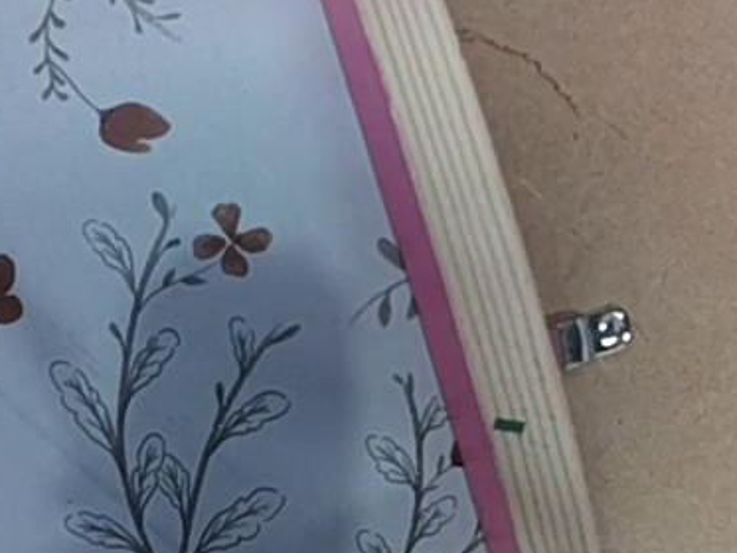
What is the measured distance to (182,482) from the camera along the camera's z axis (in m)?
0.11

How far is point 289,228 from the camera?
0.373 feet

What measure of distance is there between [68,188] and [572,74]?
8.9cm

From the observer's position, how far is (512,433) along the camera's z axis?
0.327 feet

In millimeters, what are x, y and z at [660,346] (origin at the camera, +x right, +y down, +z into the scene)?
(53, 13, 113)

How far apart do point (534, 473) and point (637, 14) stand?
0.09 m

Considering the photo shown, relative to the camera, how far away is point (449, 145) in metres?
0.10

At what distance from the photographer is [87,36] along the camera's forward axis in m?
0.11

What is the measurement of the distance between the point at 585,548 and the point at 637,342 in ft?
0.12

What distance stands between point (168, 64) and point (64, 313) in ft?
0.15

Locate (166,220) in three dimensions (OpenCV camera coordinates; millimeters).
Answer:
(-34, -10, 110)

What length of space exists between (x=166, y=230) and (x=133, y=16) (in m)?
0.04

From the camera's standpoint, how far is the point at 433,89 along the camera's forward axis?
0.10 metres

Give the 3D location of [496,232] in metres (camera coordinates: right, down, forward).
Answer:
(0.019, -0.007, 0.100)

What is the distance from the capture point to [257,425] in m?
0.11

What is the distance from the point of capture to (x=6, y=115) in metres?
0.10

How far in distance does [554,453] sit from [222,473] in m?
0.06

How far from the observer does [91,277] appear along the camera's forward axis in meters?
0.11
